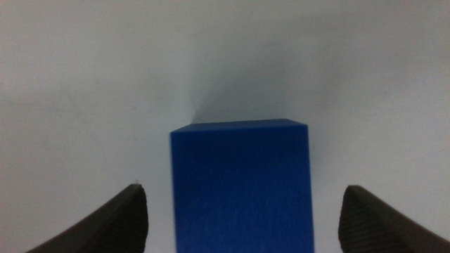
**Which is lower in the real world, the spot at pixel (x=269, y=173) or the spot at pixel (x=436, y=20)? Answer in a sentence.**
It's the spot at pixel (x=436, y=20).

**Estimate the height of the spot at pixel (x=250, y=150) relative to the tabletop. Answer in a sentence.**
Its height is 4.8cm.

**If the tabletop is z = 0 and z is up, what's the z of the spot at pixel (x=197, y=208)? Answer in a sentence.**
Its height is 4.9cm.

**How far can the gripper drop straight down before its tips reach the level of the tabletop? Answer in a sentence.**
The tips are 4.4cm up.

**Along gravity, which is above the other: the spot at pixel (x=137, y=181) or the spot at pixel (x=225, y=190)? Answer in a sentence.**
The spot at pixel (x=225, y=190) is higher.

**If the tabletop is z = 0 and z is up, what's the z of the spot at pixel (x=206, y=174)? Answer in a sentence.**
It's 4.8cm up.

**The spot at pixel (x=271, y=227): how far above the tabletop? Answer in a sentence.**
It's 4.8cm up.

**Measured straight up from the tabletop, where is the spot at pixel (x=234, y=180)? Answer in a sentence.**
It's 4.8cm up.

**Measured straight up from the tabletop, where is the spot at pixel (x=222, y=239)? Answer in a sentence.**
It's 4.9cm up.

